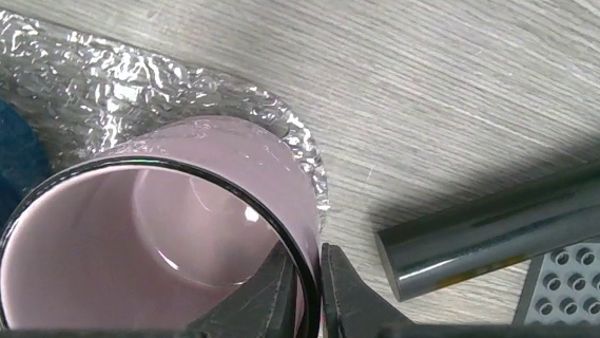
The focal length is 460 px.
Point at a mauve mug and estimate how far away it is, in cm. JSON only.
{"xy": [147, 230], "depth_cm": 19.7}
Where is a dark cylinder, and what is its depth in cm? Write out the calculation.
Position in the image: (578, 204)
Edge pixels: (564, 172), (586, 239)
Size in the image = √((586 − 564)² + (239 − 172)²) = 71 px
Real size ≈ 3.3 cm
Distance from the camera = focal length × real size ÷ size in the image = 460 × 3.3 ÷ 71 = 21.4 cm
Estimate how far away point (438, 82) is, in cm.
21.1
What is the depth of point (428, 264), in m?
0.21
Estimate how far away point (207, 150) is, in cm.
13.2
